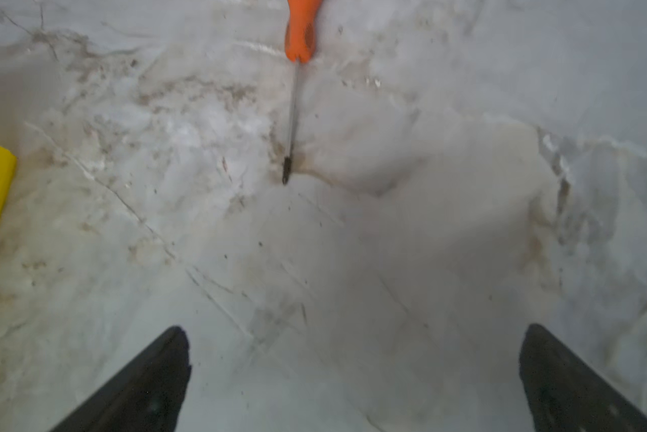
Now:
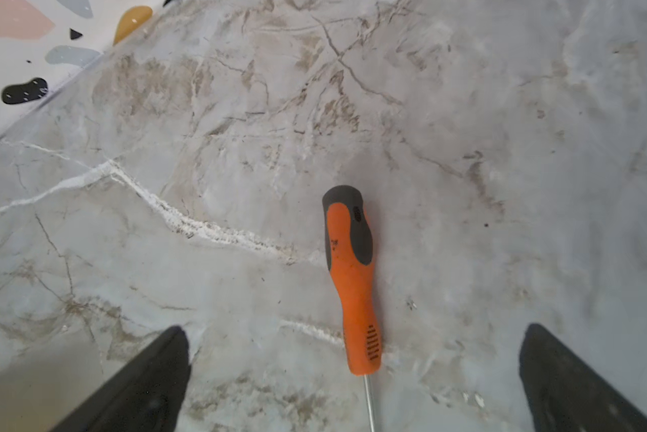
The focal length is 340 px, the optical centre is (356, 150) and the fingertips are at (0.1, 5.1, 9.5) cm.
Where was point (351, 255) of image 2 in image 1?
out of view
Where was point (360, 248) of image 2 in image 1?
out of view
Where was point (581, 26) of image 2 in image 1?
out of view
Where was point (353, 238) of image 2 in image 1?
out of view
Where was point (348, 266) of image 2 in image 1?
out of view
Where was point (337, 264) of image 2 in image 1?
out of view
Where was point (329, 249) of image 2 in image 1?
out of view
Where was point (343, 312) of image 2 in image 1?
[290, 14]
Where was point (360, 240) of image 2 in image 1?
out of view
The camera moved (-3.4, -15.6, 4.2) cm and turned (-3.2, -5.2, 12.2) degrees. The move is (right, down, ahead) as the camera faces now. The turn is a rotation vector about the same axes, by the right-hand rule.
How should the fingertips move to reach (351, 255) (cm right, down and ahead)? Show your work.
Match in image 1: out of view, so can't triangulate
Depth by eye ≈ 16.9 cm
Right of the camera ≈ -0.3 cm
Down from the camera ≈ 4.9 cm
Offset = (right, down, depth) − fingertips = (-0.3, 4.9, 16.9) − (0.1, 5.1, 9.5) = (-0.4, -0.2, 7.4) cm
If I closed now, would that point be between the fingertips? no
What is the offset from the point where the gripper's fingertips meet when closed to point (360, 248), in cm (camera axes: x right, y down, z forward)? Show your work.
Match in image 1: out of view, so can't triangulate
Depth by eye ≈ 17.1 cm
Right of the camera ≈ 0.2 cm
Down from the camera ≈ 4.6 cm
Offset = (right, down, depth) − fingertips = (0.2, 4.6, 17.1) − (0.1, 5.1, 9.5) = (0.1, -0.5, 7.6) cm
If I closed now, would that point be between the fingertips? no
